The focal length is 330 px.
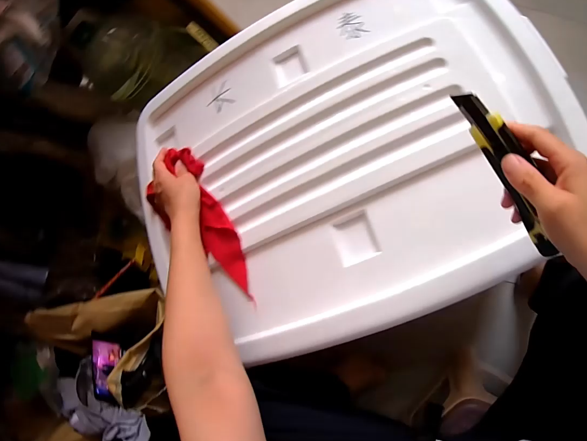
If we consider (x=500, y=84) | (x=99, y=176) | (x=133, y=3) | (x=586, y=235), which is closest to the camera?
(x=586, y=235)

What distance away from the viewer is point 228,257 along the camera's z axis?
0.47 metres

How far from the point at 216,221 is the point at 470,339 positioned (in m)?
0.64

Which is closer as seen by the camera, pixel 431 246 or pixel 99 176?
pixel 431 246

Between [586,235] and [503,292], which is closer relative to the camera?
[586,235]

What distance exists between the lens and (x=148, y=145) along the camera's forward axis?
575 mm

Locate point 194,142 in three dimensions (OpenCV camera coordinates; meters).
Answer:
(-0.176, -0.131, 0.545)

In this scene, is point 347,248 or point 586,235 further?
point 347,248

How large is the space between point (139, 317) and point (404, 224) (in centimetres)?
50.6

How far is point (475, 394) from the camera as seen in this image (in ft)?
1.64

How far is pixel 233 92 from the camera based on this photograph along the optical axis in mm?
512

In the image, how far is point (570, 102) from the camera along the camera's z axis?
10.83 inches

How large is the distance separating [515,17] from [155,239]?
0.65 metres

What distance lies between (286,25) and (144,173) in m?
0.35

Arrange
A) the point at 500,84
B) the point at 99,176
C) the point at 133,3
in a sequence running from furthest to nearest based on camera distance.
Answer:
1. the point at 99,176
2. the point at 133,3
3. the point at 500,84

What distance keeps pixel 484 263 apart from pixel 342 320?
0.18m

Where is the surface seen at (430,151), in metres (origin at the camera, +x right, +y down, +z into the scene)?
(0.163, -0.083, 0.368)

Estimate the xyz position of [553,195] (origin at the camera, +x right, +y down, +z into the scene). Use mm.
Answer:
(173, -16, 172)

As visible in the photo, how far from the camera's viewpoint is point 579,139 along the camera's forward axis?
26.8 cm

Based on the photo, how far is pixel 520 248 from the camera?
30.2 centimetres

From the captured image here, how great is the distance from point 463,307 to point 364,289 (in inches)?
19.66

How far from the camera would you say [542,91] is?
0.991 ft

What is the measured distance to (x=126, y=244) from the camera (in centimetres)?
100.3
